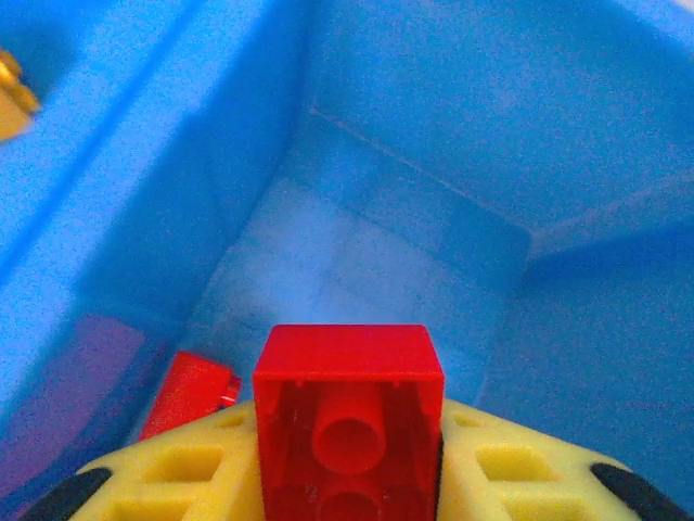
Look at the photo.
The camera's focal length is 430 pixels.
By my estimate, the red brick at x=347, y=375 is 3 in from the camera.
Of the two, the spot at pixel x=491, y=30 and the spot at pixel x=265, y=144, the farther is the spot at pixel x=265, y=144.
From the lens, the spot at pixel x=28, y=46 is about 7 in away.
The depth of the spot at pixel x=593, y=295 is 6 in.
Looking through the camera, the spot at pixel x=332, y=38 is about 6 in away.
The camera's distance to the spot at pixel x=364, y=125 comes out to 7 in.
